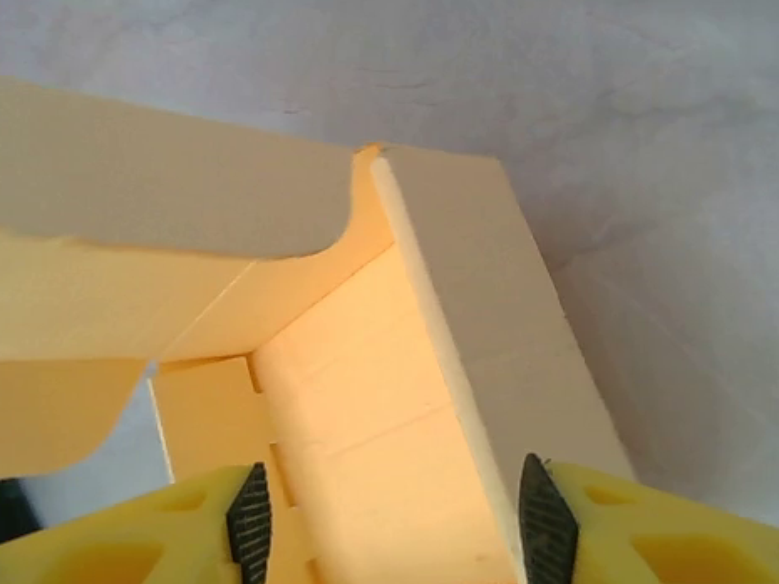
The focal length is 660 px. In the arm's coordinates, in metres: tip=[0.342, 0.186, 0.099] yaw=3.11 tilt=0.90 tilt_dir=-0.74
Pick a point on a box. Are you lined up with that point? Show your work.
Box: at (347, 317)
Spot straight below the gripper: (568, 442)
Error right in the picture ~ -0.094 m
Error up in the picture ~ 0.024 m
Picture right, in the arm's axes = (cos(yaw), sin(yaw)) = (cos(3.11), sin(3.11)) = (-1.000, 0.032)
Picture up, in the arm's axes = (-sin(yaw), cos(yaw)) = (-0.032, -1.000)
Move = error right * picture right + error up * picture up = -0.094 * (-1.000, 0.032) + 0.024 * (-0.032, -1.000) = (0.093, -0.027) m
Target = tip + move = (0.342, 0.186) + (0.093, -0.027) = (0.435, 0.159) m
Distance to move = sqrt(0.093**2 + (-0.027)**2) = 0.097 m
Lined up (within 0.02 m)? 0.097 >= 0.02, so no
